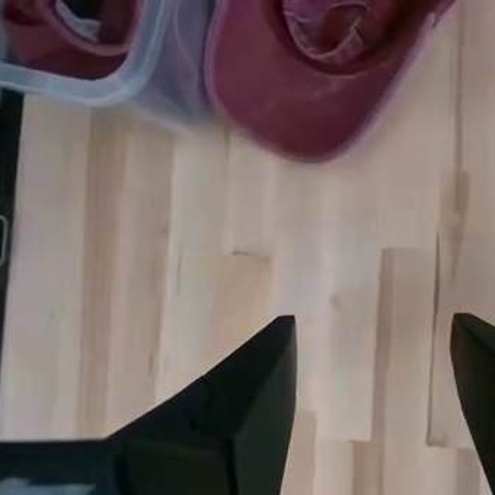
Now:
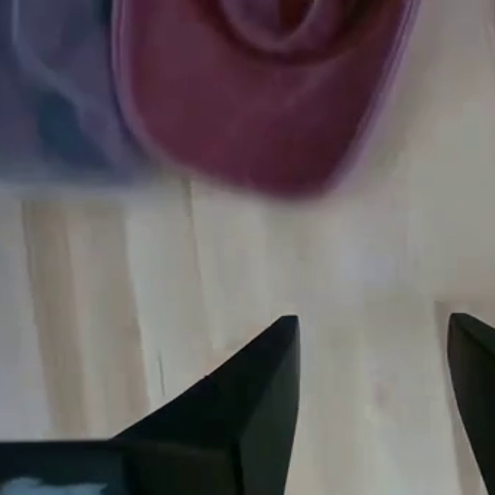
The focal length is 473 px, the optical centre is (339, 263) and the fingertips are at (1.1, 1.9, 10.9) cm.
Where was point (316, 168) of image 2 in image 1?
[326, 143]
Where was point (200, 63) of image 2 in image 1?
[262, 54]
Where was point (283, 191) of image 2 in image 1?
[299, 154]
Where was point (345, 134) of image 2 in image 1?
[350, 126]
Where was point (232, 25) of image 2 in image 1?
[290, 36]
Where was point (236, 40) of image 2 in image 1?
[291, 46]
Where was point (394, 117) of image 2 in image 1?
[383, 122]
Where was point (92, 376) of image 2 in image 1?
[124, 257]
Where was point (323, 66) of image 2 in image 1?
[345, 77]
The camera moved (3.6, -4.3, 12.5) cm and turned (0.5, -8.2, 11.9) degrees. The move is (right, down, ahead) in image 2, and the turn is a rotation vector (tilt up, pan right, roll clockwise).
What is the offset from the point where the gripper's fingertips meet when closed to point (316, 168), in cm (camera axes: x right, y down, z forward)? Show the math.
Same point in image 1: (326, 143)
Lens distortion: small
Without the rotation = (326, 143) rotated by (-0.5, 8.2, -11.9) degrees = (369, 145)
Disparity in x = 369 − 316 = 53 px
Pixels from centre = 369 − 339 = 30 px
Depth = (focal length × move right − pixels from centre × move ahead) / disparity = (473 × 3.6 − 30 × 12.5) / 53 = (1702.8 − 375) / 53 = 1327.8 / 53 = 25.1 cm
Right of the camera = (x − centre x) × depth / focal length = (316 − 339) × 25.1 / 473 = -1.2 cm
Down from the camera = (y − centre y) × depth / focal length = (168 − 263) × 25.1 / 473 = -5.0 cm
Offset = (right, down, depth) − fingertips = (-1.2, -5.0, 25.1) − (1.1, 1.9, 10.9) = (-2.3, -6.9, 14.2) cm
Between the fingers? no
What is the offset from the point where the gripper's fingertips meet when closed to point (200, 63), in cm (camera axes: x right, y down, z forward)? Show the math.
Same point in image 1: (262, 54)
Lens distortion: small
Without the rotation = (262, 54) rotated by (-0.5, 8.2, -11.9) degrees = (290, 76)
Disparity in x = 290 − 200 = 90 px
Pixels from centre = 290 − 339 = -49 px
Depth = (focal length × move right − pixels from centre × move ahead) / disparity = (473 × 3.6 − (-49) × 12.5) / 90 = (1702.8 − (-612.5)) / 90 = 2315.3 / 90 = 25.7 cm
Right of the camera = (x − centre x) × depth / focal length = (200 − 339) × 25.7 / 473 = -7.6 cm
Down from the camera = (y − centre y) × depth / focal length = (63 − 263) × 25.7 / 473 = -10.9 cm
Offset = (right, down, depth) − fingertips = (-7.6, -10.9, 25.7) − (1.1, 1.9, 10.9) = (-8.7, -12.8, 14.8) cm
Between the fingers? no
